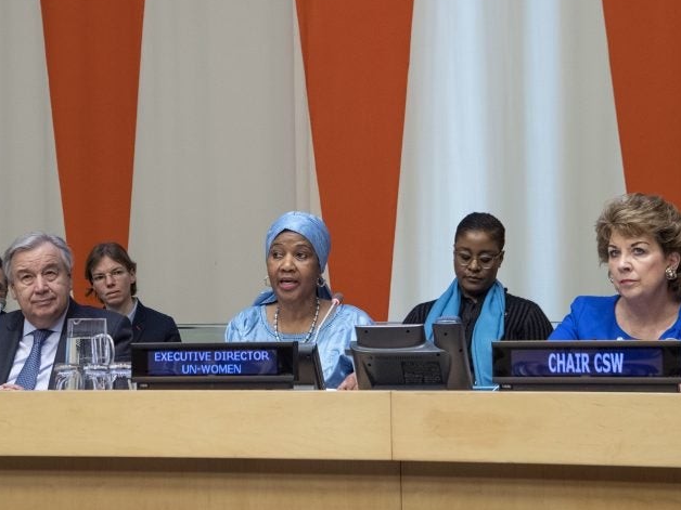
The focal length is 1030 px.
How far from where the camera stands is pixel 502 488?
166 cm

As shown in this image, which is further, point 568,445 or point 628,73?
point 628,73

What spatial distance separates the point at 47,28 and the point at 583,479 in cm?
348

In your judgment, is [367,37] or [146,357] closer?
[146,357]

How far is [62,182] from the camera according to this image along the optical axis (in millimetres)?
4361

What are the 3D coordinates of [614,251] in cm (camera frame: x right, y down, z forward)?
(67, -1, 249)

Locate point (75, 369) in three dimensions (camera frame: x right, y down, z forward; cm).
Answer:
(-58, 25, 224)

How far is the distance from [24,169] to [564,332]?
9.04ft

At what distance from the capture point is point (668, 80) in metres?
3.79

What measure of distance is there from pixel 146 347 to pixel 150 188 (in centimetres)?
241

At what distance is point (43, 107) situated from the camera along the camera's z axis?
4.43 m

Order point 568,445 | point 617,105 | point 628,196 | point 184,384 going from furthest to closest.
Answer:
point 617,105 → point 628,196 → point 184,384 → point 568,445

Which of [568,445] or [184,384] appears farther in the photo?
[184,384]

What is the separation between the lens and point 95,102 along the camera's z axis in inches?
171

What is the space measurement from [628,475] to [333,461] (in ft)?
1.58

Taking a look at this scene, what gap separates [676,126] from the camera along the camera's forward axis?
3.76 metres

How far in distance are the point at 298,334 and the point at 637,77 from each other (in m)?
1.79

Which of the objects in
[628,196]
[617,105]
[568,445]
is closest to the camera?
[568,445]

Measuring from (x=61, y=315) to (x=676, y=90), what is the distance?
7.73ft

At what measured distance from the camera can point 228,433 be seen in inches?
69.0

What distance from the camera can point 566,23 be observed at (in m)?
3.90

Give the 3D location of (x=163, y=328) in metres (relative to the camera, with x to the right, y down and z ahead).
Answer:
(-0.63, 0.26, 3.66)

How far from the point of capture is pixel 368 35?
13.3ft
